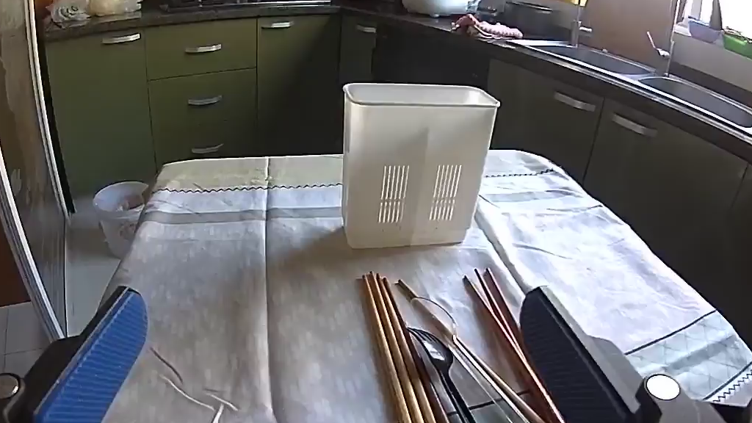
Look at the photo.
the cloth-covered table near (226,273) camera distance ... 41.1 cm
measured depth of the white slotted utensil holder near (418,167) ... 41.9 cm
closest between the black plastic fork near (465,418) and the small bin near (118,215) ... the black plastic fork
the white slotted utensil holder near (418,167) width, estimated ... 14.1 cm
